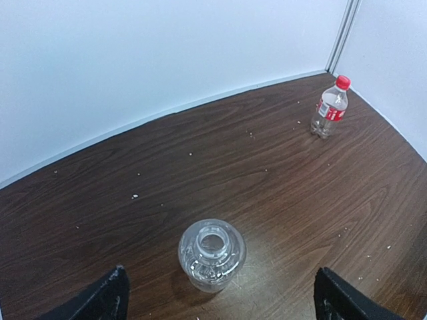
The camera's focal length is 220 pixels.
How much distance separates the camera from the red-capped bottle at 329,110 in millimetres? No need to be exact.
427 mm.
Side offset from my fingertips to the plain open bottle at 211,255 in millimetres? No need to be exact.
I'd say 8 mm left.
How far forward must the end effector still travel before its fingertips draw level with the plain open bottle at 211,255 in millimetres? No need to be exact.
72 mm in the pointing direction.
